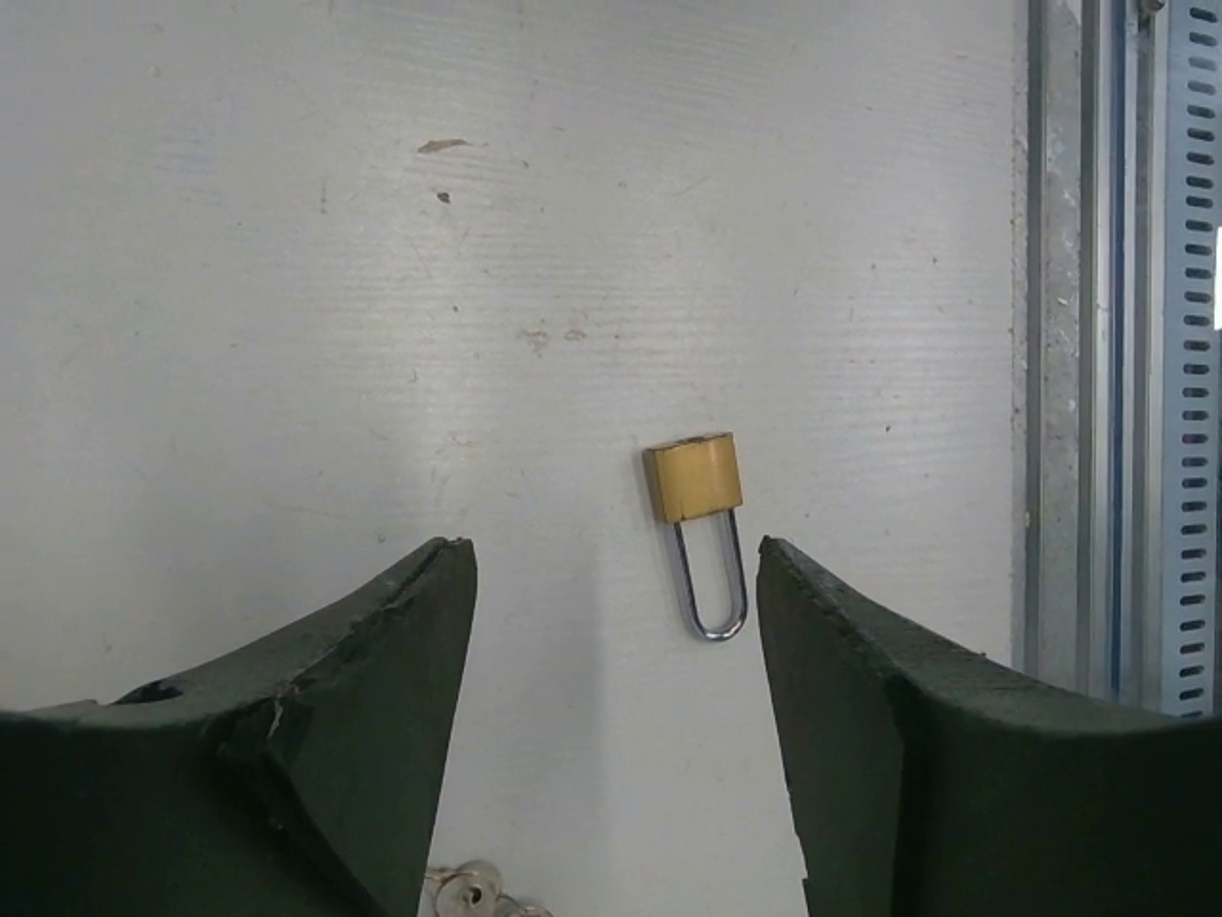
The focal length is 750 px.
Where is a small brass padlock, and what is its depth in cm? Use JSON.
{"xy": [694, 472], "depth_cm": 25.3}
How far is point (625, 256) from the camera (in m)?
0.257
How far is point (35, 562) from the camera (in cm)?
20.7
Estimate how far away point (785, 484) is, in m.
0.278
